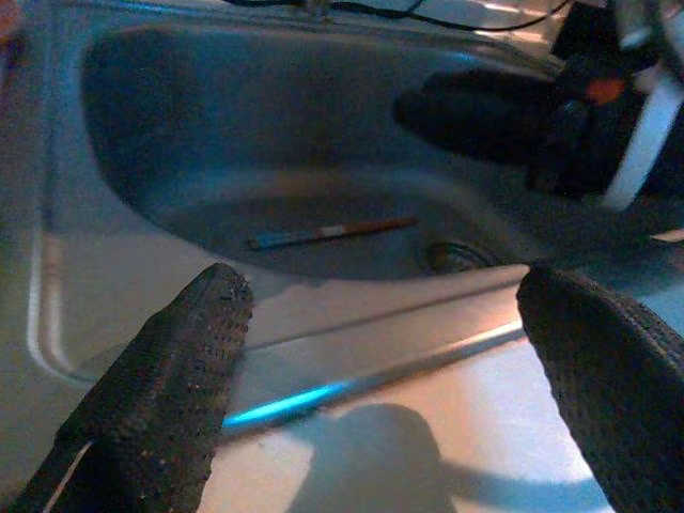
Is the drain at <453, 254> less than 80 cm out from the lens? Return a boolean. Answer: true
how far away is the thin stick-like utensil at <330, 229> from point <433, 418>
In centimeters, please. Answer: Roughly 36.7 cm in a straight line.
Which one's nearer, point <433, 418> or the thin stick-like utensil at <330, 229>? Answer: Point <433, 418> is closer to the camera.
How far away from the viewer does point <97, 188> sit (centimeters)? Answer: About 15.7 cm.
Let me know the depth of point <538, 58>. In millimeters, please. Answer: 523 mm from the camera.
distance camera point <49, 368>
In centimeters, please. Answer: Close to 9.7 cm.
